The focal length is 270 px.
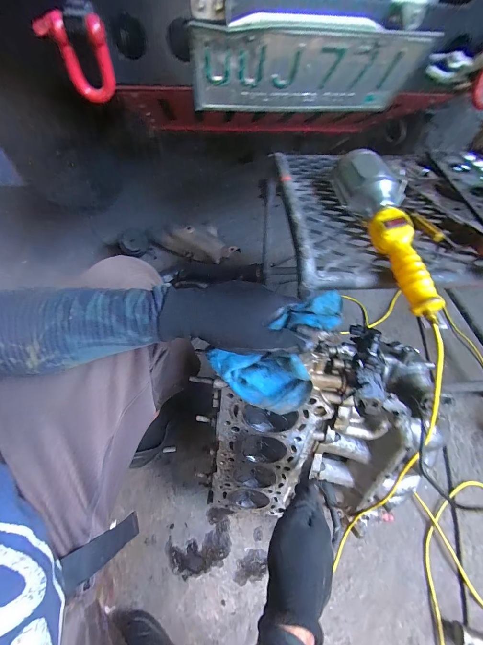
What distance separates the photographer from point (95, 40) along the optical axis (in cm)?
42.1

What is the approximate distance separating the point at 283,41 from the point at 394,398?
55.0cm

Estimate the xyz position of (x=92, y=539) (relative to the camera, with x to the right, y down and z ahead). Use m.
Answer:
(-0.182, 0.263, 0.326)

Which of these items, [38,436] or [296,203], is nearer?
[38,436]

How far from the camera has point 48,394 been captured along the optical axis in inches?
12.46

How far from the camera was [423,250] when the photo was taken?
408mm

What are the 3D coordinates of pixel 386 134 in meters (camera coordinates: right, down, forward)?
(0.439, -0.566, 0.807)

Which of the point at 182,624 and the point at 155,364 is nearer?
the point at 155,364

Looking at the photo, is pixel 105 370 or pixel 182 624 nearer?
pixel 105 370

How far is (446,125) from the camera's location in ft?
3.023

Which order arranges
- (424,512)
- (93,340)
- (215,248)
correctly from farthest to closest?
(215,248), (424,512), (93,340)

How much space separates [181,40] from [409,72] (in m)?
0.388

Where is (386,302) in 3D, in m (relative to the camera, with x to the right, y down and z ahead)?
(0.526, -0.074, 0.971)

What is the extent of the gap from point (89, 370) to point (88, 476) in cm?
13.3

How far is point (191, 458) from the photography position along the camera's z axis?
66.7 centimetres

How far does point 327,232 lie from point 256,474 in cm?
42.4

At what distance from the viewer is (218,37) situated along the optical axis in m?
0.398

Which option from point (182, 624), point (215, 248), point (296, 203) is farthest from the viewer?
point (215, 248)

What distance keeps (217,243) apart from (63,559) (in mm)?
962

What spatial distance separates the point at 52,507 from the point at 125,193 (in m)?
1.453

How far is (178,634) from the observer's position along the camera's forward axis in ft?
1.620

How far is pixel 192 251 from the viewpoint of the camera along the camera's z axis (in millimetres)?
1056

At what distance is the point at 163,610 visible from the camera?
0.513 meters
